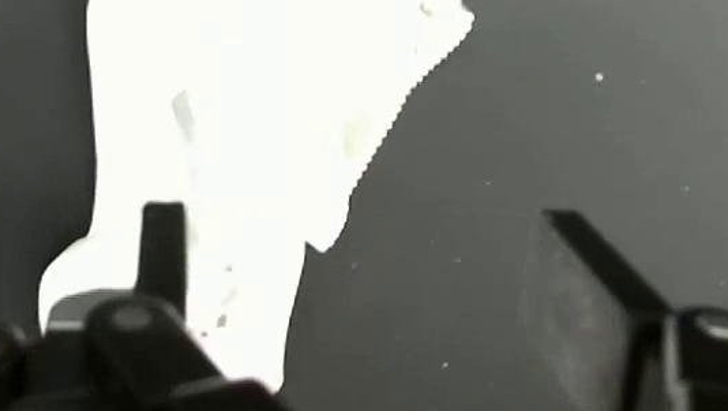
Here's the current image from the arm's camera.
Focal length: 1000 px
| measured depth of pixel (128,122) | 31.1 cm |
| range to pixel (25,63) | 30.8 cm |
| sensor-to-pixel (206,142) distance | 31.4 cm |
